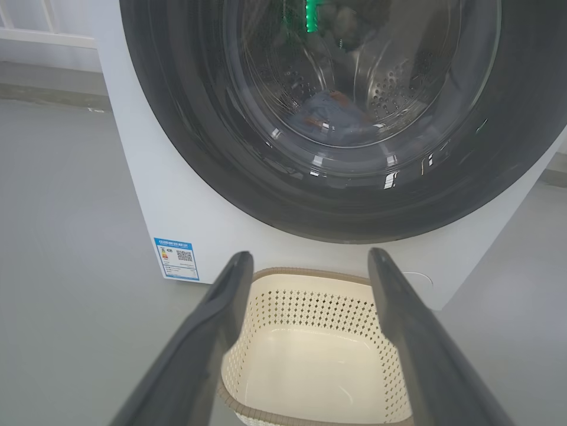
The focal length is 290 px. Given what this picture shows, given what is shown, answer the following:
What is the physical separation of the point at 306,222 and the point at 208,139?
16.6 cm

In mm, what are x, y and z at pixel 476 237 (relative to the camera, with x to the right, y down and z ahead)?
(311, 41, 430)

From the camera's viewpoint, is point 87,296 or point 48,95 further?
point 48,95

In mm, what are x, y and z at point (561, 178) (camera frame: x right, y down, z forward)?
(1190, -145, 1071)

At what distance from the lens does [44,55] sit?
1.124 meters

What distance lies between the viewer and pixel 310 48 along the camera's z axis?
322mm

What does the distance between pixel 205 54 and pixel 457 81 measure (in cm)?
28.6

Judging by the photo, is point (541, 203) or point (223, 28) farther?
point (541, 203)

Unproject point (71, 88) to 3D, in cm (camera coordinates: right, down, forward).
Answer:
(-71.8, -42.3, 102.4)

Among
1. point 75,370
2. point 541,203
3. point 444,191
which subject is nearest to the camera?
point 444,191

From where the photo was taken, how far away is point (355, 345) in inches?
20.40

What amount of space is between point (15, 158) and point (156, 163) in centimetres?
70.0

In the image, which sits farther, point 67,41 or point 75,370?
point 67,41

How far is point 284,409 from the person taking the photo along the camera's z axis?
1.440 ft

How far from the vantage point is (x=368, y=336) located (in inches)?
20.31

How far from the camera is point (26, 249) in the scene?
0.647m

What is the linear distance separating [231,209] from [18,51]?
4.241ft

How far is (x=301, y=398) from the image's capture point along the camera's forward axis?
1.482 ft

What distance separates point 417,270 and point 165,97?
46.5 centimetres

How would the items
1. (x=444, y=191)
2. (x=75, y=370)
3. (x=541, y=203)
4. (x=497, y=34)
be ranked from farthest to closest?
(x=541, y=203) → (x=75, y=370) → (x=444, y=191) → (x=497, y=34)

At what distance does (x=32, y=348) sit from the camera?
1.621 feet

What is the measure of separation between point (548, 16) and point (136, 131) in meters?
0.475

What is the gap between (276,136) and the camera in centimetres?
38.1
